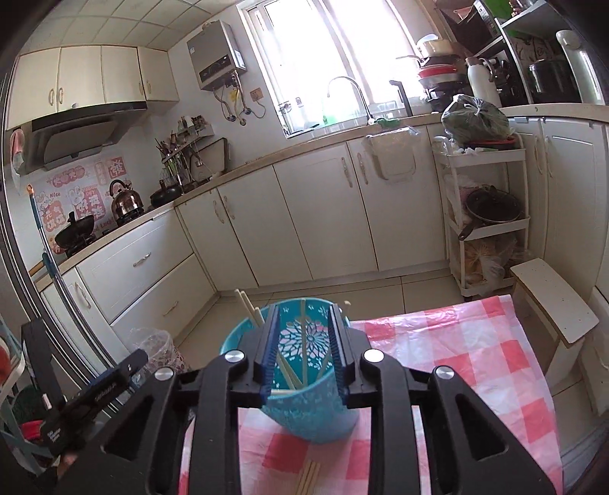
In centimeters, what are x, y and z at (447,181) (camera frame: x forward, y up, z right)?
(80.3, 30.4, 58.7)

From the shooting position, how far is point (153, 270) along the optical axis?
1140 millimetres

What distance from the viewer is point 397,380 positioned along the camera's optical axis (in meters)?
0.064

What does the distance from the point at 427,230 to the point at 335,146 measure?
22.92 inches

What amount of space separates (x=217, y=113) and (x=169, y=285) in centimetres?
131.6

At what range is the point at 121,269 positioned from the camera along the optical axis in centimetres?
93.8

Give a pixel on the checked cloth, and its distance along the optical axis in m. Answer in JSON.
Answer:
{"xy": [476, 366], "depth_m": 0.233}

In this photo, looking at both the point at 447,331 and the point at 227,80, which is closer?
the point at 447,331

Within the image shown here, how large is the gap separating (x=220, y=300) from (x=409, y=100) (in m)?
1.919

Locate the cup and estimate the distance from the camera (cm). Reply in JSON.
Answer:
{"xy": [308, 409], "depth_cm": 16.9}

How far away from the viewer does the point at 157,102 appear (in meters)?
1.313

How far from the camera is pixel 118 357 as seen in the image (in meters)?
0.805

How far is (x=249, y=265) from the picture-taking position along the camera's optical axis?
1410 mm

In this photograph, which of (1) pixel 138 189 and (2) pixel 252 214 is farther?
(1) pixel 138 189

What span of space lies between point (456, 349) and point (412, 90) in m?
1.608

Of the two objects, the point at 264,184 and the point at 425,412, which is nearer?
the point at 425,412

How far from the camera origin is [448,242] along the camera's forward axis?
0.971 m

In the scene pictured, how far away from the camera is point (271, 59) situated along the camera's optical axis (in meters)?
1.285

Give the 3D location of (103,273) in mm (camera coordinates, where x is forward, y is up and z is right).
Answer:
(831, -90, -988)
